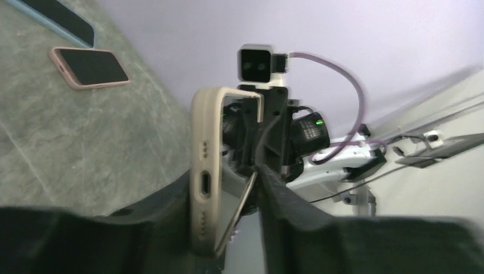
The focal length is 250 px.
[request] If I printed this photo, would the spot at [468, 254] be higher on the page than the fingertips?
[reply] No
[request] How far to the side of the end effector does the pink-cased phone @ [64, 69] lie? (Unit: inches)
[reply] Left: 11.2 in
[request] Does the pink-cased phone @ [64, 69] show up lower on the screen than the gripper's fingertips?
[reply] No
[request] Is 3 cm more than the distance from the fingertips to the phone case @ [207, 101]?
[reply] No
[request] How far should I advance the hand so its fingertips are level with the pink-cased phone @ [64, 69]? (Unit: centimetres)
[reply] Approximately 25.3 cm
